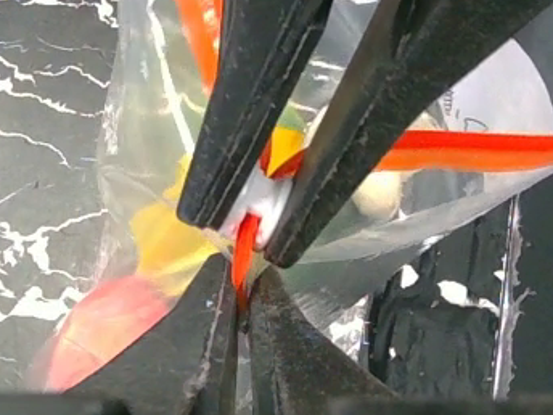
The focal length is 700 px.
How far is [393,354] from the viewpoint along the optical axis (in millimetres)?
398

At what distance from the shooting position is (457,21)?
0.092 metres

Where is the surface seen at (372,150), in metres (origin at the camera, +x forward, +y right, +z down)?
(0.109, 0.015, -0.009)

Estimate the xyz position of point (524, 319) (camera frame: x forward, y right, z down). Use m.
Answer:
(0.408, 0.143, 0.064)

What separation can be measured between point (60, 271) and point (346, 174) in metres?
0.312

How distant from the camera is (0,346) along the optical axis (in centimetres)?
37.5

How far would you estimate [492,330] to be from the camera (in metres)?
0.408

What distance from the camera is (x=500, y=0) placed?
0.293ft

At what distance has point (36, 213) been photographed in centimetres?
39.8

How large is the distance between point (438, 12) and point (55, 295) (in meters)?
0.337

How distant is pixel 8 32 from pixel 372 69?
38.6 centimetres

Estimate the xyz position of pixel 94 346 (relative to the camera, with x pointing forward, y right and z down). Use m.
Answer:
(0.365, -0.096, 0.073)

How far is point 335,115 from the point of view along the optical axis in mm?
117

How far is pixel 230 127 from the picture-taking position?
107mm

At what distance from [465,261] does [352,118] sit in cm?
33.1

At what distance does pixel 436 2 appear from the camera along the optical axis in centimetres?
9.1
